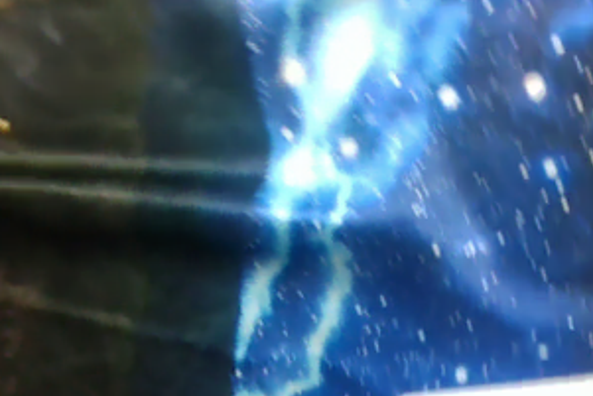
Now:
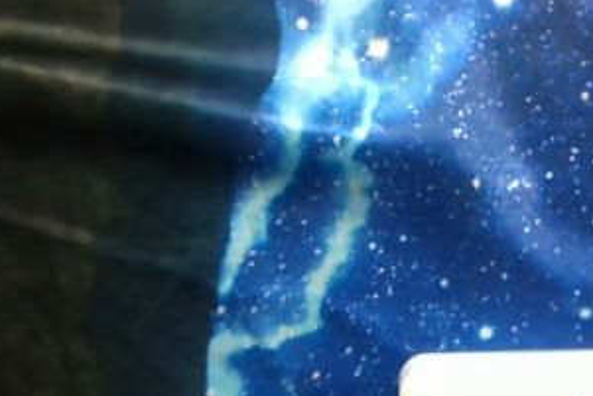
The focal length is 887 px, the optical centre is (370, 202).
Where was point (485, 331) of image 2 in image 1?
[460, 374]
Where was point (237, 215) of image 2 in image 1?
[246, 294]
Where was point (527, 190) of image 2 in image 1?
[482, 252]
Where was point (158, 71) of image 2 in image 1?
[176, 182]
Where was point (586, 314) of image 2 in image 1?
[543, 351]
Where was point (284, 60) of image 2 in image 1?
[274, 164]
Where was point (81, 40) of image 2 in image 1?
[115, 163]
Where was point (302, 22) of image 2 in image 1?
[288, 133]
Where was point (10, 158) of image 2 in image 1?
[65, 263]
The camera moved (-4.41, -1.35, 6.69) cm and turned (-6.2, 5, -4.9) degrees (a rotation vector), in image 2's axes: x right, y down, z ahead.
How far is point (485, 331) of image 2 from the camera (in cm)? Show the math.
Match in image 1: (460, 374)
Lens distortion: small
Corrected for the turn = (460, 374) rotated by (6.2, -5, 4.9) degrees = (371, 279)
Parallax in x = 371 - 485 = -114 px
Pixels from centre = 371 - 370 = 1 px
Depth = (focal length * move right - pixels from centre * move ahead) / parallax = (887 * (-4.41) - 1 * 6.69) / (-114) = (-3911.67 - 6.69) / (-114) = -3918.36 / (-114) = 34.4 cm
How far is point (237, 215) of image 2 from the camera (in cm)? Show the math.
Match in image 1: (246, 294)
Lens distortion: small
Corrected for the turn = (246, 294) rotated by (6.2, -5, 4.9) degrees = (163, 184)
Parallax in x = 163 - 237 = -74 px
Pixels from centre = 163 - 370 = -207 px
Depth = (focal length * move right - pixels from centre * move ahead) / parallax = (887 * (-4.41) - (-207) * 6.69) / (-74) = (-3911.67 - (-1384.83)) / (-74) = -2526.84 / (-74) = 34.1 cm
